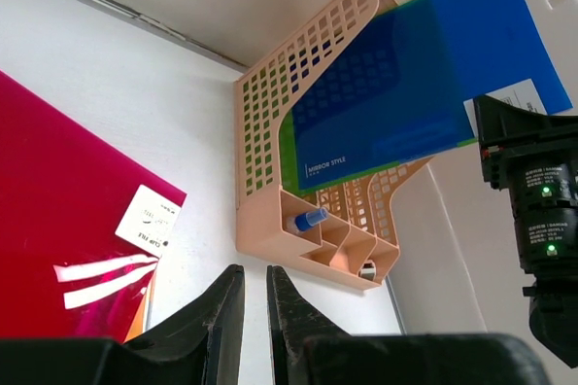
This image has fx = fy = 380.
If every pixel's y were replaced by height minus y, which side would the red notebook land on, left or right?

left

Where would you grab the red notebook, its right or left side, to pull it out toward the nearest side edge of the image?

left

